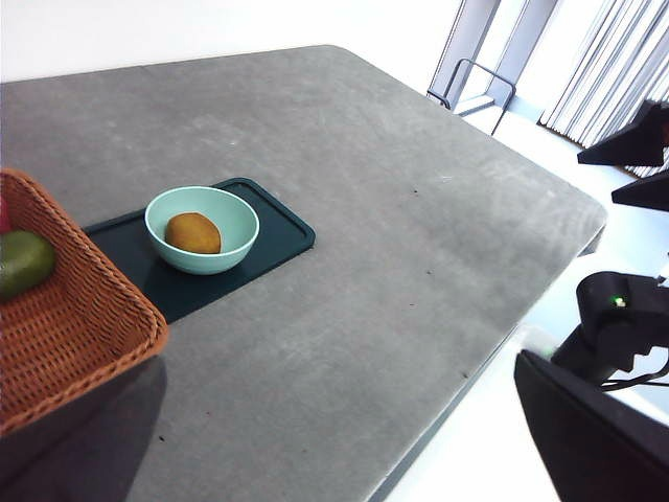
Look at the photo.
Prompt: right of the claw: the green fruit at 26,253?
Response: no

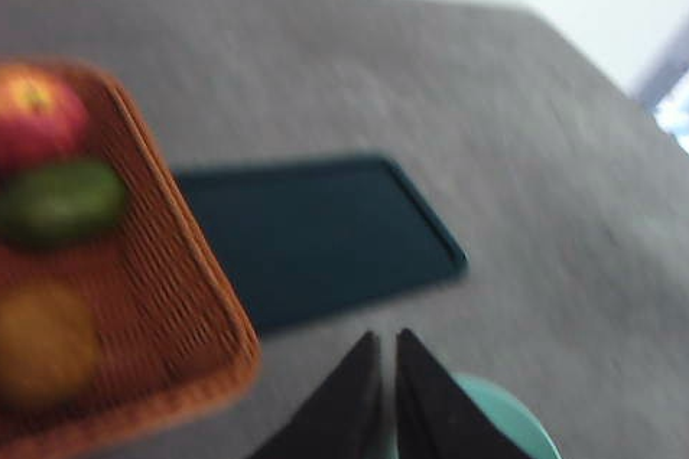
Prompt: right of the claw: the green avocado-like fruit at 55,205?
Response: no

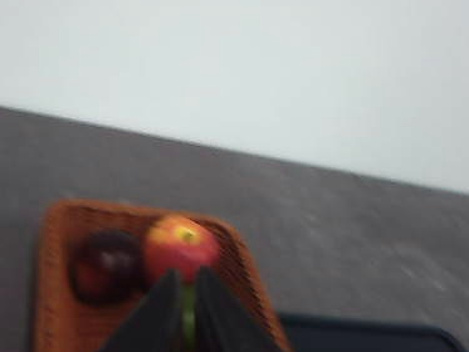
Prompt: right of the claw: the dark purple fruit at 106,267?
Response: no

